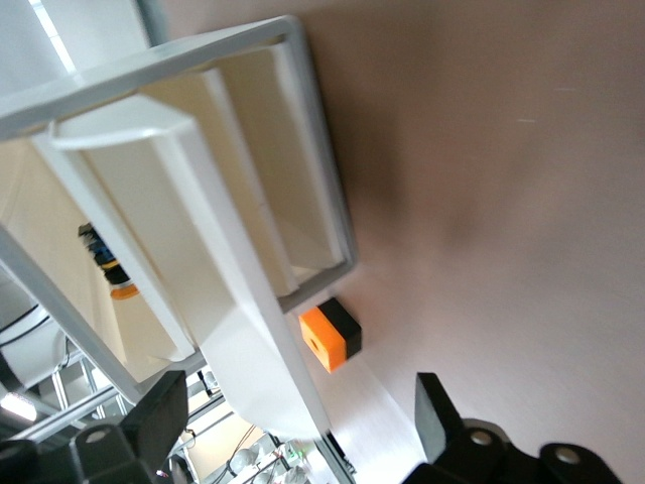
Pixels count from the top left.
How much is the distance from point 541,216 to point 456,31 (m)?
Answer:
Best guess: 0.12m.
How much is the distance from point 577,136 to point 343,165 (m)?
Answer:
Best guess: 0.24m.
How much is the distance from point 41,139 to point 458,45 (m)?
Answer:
Best guess: 0.29m.
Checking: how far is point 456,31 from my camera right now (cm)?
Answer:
That's 22cm.
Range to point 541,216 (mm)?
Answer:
I'd say 229mm.
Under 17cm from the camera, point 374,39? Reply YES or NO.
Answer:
NO
